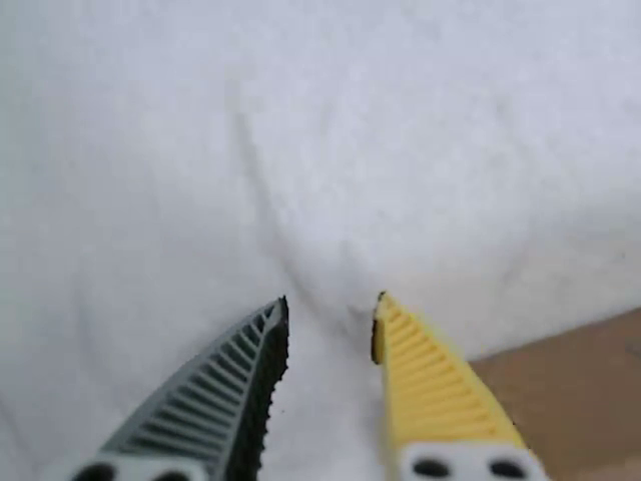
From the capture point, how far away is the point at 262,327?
118mm

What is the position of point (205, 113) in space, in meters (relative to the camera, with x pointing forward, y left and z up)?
(0.139, 0.036, 0.039)

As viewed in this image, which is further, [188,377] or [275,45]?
[275,45]

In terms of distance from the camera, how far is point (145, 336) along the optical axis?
0.148 meters

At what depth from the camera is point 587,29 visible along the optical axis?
132 millimetres

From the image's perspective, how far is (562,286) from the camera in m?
0.140

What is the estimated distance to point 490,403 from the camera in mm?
91

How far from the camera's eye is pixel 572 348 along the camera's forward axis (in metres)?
0.129

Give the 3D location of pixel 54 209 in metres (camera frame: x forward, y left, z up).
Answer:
(0.144, 0.085, 0.010)

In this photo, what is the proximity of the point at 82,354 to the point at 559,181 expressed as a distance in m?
0.161

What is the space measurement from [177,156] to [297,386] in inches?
3.24

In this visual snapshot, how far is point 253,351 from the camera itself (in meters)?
0.107

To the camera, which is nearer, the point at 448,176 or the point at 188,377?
the point at 188,377

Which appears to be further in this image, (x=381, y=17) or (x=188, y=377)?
(x=381, y=17)

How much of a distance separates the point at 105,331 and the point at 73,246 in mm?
29

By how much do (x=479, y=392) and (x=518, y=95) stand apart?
0.292 ft

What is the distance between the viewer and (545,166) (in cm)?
13.6

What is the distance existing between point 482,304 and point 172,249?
0.099 m

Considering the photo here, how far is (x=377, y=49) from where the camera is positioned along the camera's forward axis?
0.444ft

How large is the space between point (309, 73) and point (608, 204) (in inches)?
3.87

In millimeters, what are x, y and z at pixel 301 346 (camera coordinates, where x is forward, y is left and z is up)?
(145, 6, -33)
